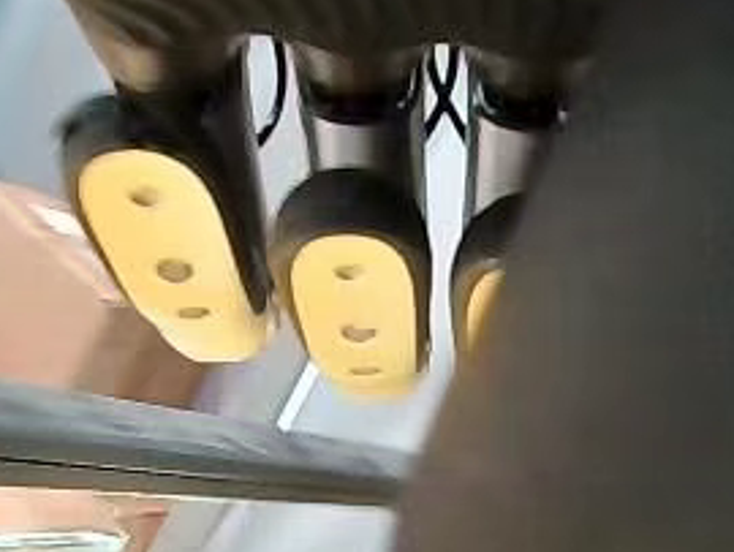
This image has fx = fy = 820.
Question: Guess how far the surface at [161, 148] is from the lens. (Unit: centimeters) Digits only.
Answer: 9.5

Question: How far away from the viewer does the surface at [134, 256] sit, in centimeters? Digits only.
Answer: 10.7

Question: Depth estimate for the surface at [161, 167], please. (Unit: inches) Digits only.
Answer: 3.8

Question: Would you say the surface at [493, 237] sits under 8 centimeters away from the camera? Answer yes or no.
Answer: no

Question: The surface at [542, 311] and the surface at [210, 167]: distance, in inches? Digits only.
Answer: 2.0

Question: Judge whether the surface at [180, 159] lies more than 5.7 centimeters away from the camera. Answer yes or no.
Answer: yes

